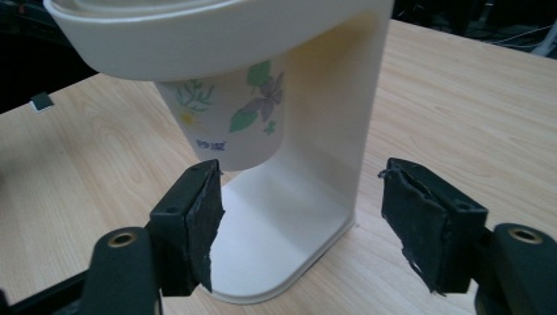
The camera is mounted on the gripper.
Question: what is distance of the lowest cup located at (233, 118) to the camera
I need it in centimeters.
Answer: 12.2 centimeters, roughly.

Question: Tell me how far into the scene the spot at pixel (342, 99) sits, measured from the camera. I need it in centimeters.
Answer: Depth: 15.1 centimeters.

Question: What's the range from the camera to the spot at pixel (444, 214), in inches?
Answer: Depth: 2.7 inches.

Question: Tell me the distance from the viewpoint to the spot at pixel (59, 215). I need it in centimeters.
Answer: Around 26.3 centimeters.

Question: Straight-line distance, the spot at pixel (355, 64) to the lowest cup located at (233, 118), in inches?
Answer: Best guess: 2.4 inches.

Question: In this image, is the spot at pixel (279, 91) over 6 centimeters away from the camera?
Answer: yes

